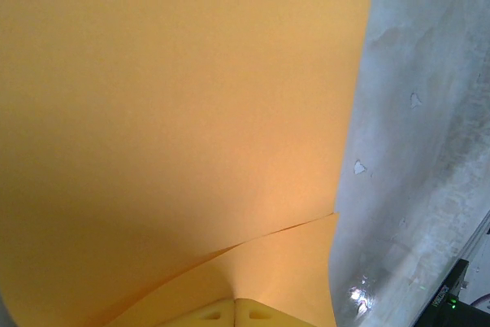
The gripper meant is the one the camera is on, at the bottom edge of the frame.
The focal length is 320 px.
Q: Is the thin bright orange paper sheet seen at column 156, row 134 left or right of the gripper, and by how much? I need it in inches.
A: 0.6 inches left
